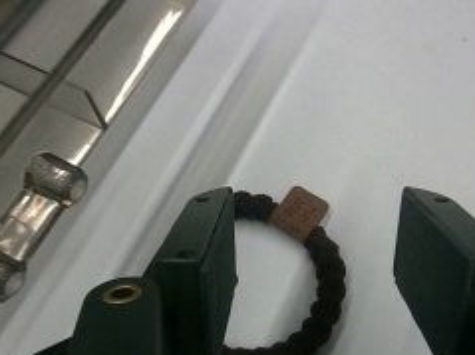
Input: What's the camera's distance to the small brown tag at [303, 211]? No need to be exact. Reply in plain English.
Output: About 14cm.
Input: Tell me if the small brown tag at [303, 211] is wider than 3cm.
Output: nope
